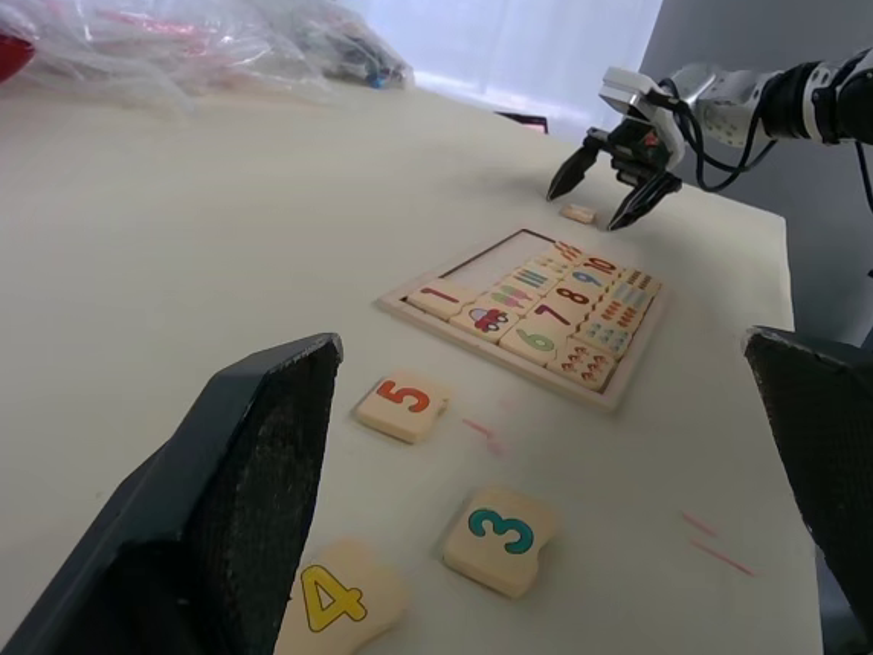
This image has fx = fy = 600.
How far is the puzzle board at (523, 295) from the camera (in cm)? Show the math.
Physical size ≈ 12.5 cm
Endpoints: (452, 262), (643, 351)
Size in the image = √((643 - 452)² + (351 - 262)²) = 211 px
Distance from the camera = focal length × physical size / size in the image = 600 × 12.5 / 211 = 35.5 cm
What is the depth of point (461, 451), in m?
0.221
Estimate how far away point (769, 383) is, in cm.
9.2
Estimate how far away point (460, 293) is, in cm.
33.1
